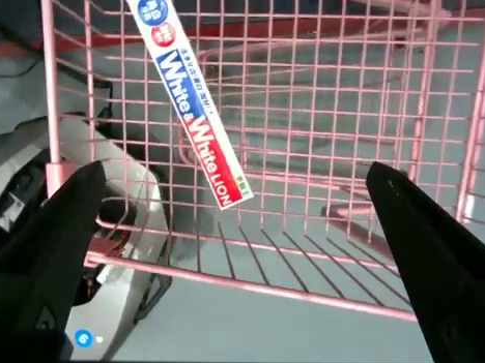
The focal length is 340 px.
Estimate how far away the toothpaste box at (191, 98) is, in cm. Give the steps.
Physical size ≈ 3.3 cm
Opposite edges: (173, 106), (207, 91)
Apparent size = √((207 − 173)² + (106 − 91)²) = 37 px
Distance = focal length × physical size / apparent size = 340 × 3.3 / 37 = 30.3 cm
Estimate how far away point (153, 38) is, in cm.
29.2
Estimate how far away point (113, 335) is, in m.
0.798
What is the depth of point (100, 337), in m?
0.805
